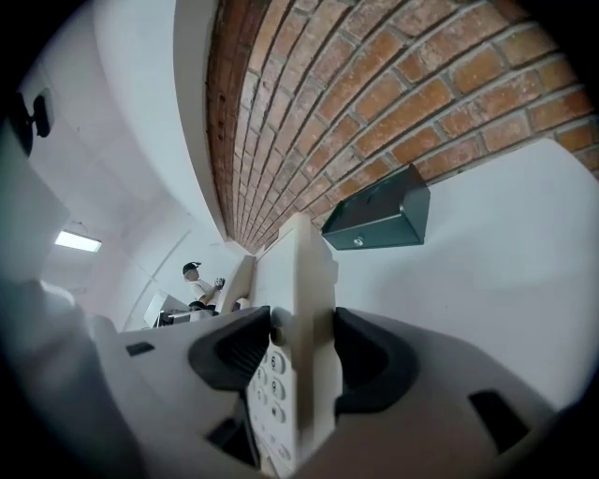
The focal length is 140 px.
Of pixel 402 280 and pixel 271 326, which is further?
pixel 402 280

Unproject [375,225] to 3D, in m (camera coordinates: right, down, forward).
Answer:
(0.131, -0.024, 0.232)

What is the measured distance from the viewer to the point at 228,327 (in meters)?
0.060

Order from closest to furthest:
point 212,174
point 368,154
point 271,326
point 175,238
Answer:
point 271,326
point 368,154
point 212,174
point 175,238

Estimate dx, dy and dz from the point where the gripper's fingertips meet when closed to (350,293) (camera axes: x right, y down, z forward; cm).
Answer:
(10.6, 5.5, 15.9)

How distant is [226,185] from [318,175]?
28.48 inches

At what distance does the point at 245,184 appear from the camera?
718 millimetres

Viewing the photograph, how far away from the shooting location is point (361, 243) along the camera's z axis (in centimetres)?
28.7

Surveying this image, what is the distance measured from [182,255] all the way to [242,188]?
2.568 metres

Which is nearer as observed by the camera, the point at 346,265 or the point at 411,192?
the point at 411,192

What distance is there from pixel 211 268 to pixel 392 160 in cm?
306.3

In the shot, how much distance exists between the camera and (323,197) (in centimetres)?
49.0

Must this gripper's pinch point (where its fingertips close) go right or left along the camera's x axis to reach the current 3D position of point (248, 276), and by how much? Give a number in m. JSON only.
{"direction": "left", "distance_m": 0.052}

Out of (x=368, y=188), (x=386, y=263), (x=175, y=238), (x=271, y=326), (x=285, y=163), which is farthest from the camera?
(x=175, y=238)

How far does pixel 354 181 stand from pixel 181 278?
3221 mm

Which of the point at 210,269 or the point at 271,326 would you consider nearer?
the point at 271,326

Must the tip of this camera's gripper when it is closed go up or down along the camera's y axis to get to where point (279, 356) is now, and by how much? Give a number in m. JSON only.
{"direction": "down", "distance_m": 0.026}

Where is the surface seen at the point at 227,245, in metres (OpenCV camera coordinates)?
(-1.481, 0.124, 2.674)

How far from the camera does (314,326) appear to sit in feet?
0.252

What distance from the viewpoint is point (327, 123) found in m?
0.279

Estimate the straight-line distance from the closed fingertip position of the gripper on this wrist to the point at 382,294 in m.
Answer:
0.174

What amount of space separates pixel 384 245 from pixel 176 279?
3305 millimetres

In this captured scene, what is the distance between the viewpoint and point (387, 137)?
23.2cm

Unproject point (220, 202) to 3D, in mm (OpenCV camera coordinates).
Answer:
(-775, -355, 1229)

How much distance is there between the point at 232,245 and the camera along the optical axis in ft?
8.893

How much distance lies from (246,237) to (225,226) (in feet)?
1.679

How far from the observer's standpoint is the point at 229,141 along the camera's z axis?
500 millimetres
